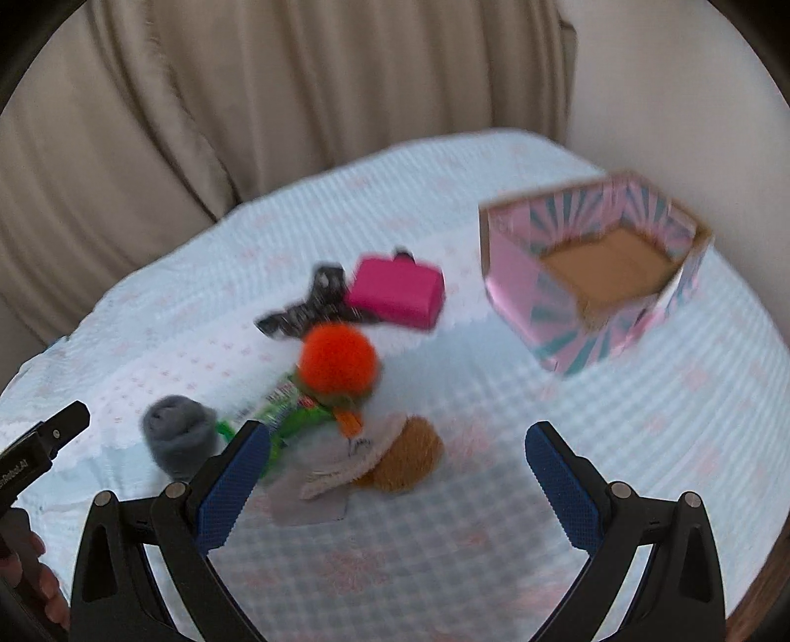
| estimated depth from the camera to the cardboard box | 31.8 centimeters |
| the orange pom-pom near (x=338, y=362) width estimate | 6.7 centimeters |
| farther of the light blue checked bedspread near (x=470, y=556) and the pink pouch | The pink pouch |
